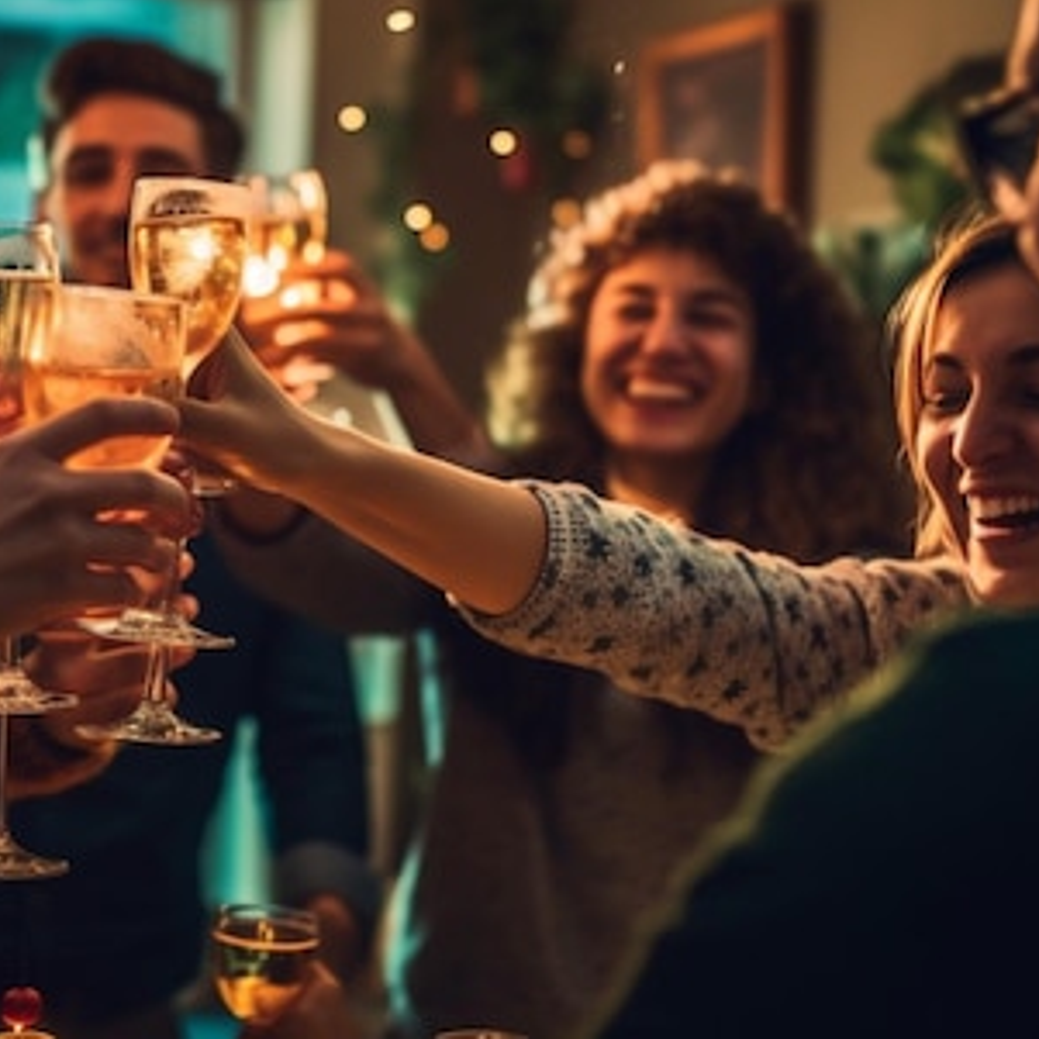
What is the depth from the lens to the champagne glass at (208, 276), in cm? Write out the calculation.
Edges: (216, 181), (189, 396)
Physical size parallel to the image plane ≈ 15.3 cm
Size in the image = √((216 − 189)² + (396 − 181)²) = 217 px
Focal length ≈ 2040 px
Distance = focal length × physical size ÷ size in the image = 2040 × 15.3 ÷ 217 = 143.8 cm
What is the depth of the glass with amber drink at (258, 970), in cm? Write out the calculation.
Edges: (263, 905), (263, 1022)
Physical size parallel to the image plane ≈ 8.7 cm
Size in the image = 1022 − 905 = 117 px
Distance = focal length × physical size ÷ size in the image = 2040 × 8.7 ÷ 117 = 151.7 cm
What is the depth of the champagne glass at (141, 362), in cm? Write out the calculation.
Edges: (94, 288), (161, 748)
Physical size parallel to the image plane ≈ 28.5 cm
Size in the image = √((161 − 94)² + (748 − 288)²) = 465 px
Distance = focal length × physical size ÷ size in the image = 2040 × 28.5 ÷ 465 = 125.0 cm
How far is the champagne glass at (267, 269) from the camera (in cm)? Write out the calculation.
Edges: (293, 171), (298, 401)
Physical size parallel to the image plane ≈ 25.1 cm
Size in the image = √((298 − 293)² + (401 − 171)²) = 230 px
Distance = focal length × physical size ÷ size in the image = 2040 × 25.1 ÷ 230 = 222.6 cm
